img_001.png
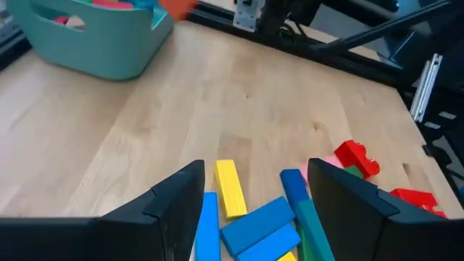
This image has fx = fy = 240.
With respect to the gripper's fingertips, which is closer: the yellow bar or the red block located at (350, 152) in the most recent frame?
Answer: the yellow bar
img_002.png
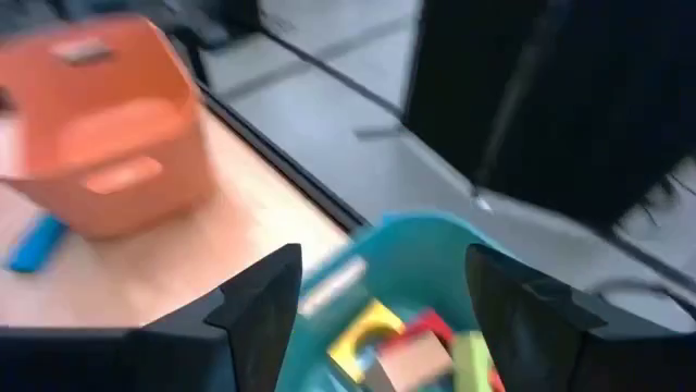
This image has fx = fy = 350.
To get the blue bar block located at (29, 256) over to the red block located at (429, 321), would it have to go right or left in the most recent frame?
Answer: right
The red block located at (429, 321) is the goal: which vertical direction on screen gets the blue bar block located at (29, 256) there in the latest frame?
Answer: down
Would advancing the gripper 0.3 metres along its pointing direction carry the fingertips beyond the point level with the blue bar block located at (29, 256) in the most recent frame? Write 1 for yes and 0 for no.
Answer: 1
